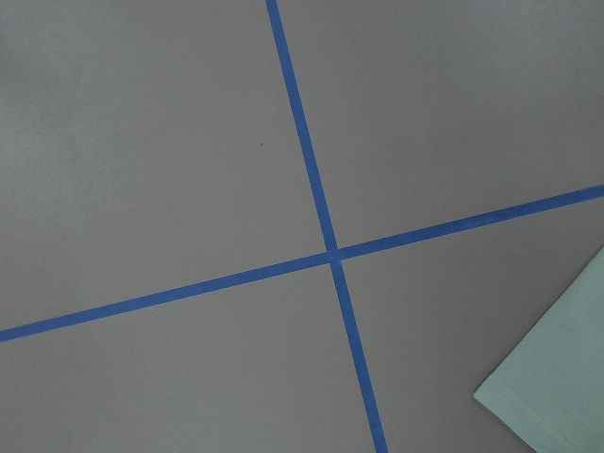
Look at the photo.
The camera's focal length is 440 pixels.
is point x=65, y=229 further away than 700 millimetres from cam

No.

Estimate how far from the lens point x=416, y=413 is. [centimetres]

About 37.2 centimetres.

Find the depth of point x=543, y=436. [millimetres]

About 362 millimetres.

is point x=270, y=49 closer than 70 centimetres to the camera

Yes.

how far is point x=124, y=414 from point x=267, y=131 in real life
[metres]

About 0.284 metres.

